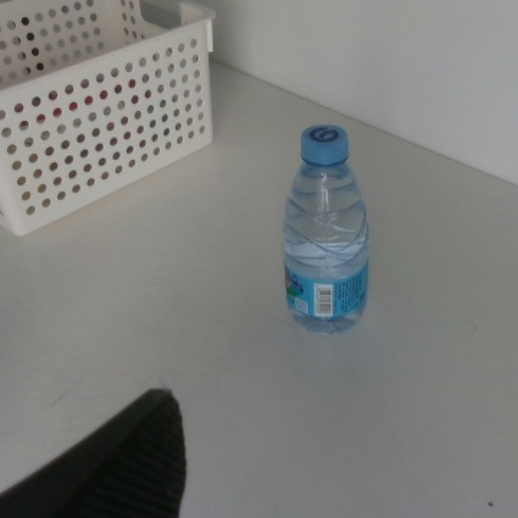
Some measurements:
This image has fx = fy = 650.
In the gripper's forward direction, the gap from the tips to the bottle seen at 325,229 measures 0.329 meters.
